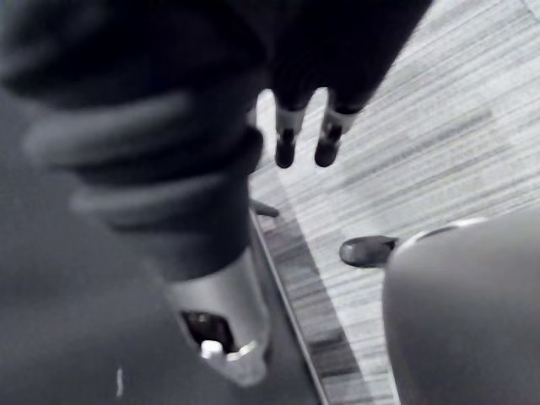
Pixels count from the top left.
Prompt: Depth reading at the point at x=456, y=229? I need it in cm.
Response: 17.4

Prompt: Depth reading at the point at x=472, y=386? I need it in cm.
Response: 11.6

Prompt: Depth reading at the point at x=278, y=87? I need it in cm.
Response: 10.6

